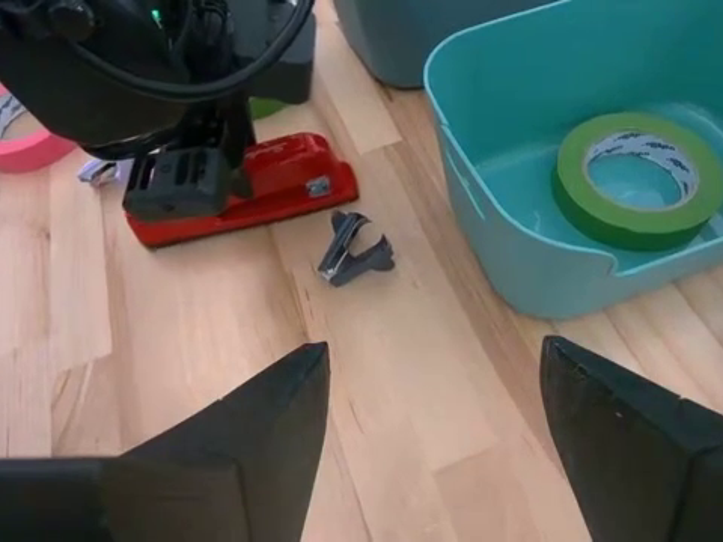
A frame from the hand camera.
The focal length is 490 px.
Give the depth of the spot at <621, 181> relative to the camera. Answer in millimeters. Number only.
376
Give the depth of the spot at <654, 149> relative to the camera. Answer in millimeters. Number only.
374
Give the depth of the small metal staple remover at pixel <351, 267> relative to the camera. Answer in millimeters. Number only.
359
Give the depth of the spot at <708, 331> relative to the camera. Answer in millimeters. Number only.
309
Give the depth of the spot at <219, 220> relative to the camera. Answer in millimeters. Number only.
392
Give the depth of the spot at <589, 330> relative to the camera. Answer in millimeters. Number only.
322
